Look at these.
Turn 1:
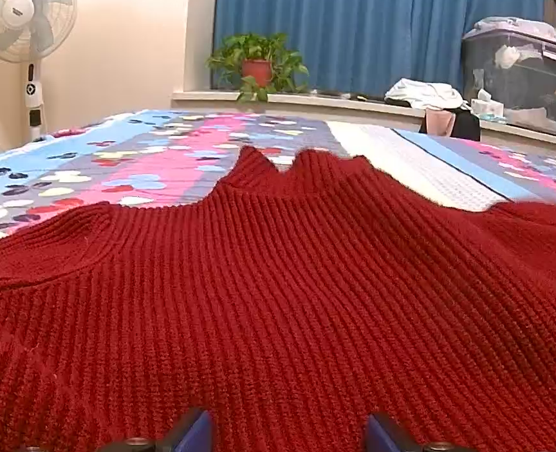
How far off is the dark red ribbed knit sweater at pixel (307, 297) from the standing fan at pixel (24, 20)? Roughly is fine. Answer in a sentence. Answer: The Euclidean distance from the standing fan at pixel (24, 20) to the dark red ribbed knit sweater at pixel (307, 297) measures 1.8 meters.
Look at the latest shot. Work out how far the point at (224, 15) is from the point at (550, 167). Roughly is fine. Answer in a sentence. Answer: The segment joining the point at (224, 15) and the point at (550, 167) has a length of 1.9 meters.
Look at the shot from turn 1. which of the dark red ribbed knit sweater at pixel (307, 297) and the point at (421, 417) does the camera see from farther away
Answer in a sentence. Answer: Checking the dark red ribbed knit sweater at pixel (307, 297) against the point at (421, 417), the farther from the camera turns out to be the dark red ribbed knit sweater at pixel (307, 297).
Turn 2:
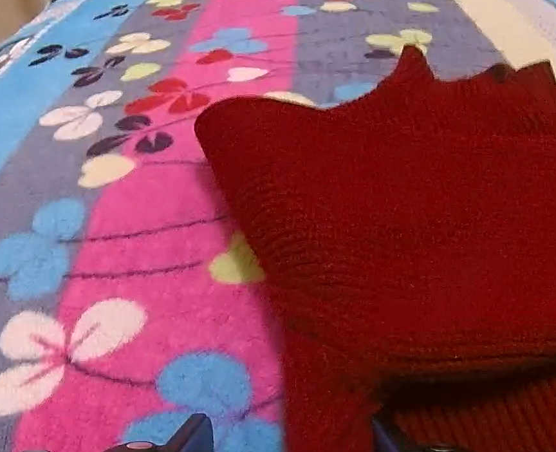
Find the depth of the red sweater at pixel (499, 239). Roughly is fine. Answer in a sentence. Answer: The camera is separated from the red sweater at pixel (499, 239) by 0.2 meters.
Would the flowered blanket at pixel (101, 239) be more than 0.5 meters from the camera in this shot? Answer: no
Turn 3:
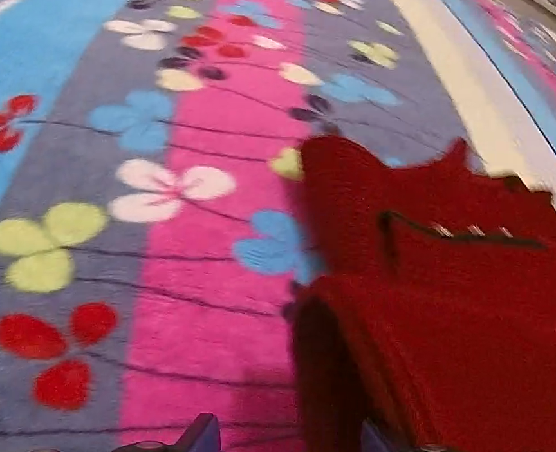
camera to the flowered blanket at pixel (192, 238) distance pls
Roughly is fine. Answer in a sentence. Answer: The scene depth at the flowered blanket at pixel (192, 238) is 0.3 meters.
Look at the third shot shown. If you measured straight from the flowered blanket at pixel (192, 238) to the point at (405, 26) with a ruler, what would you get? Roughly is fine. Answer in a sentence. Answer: A straight line from the flowered blanket at pixel (192, 238) to the point at (405, 26) would be 0.6 meters long.
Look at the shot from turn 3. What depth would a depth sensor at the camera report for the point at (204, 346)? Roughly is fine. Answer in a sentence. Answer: The point at (204, 346) has a depth from the camera of 0.2 meters.
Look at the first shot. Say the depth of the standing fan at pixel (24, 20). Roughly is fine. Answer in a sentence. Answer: The range from the camera to the standing fan at pixel (24, 20) is 1.5 meters.
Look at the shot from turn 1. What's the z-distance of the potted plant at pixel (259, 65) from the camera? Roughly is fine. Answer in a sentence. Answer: The camera is separated from the potted plant at pixel (259, 65) by 2.0 meters.
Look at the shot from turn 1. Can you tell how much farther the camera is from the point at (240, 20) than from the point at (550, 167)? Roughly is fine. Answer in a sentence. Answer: The point at (240, 20) is farther from the camera than the point at (550, 167) by 1.2 meters.
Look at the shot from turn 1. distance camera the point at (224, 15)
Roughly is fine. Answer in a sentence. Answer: Along the camera's viewing axis, the point at (224, 15) is 2.4 meters out.
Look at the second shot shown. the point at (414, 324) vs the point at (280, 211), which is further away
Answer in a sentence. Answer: Comparing the point at (414, 324) with the point at (280, 211), the object at greater depth is the point at (280, 211).
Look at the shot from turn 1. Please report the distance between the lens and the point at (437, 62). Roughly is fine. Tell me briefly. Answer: The point at (437, 62) sits 2.4 meters from the camera.
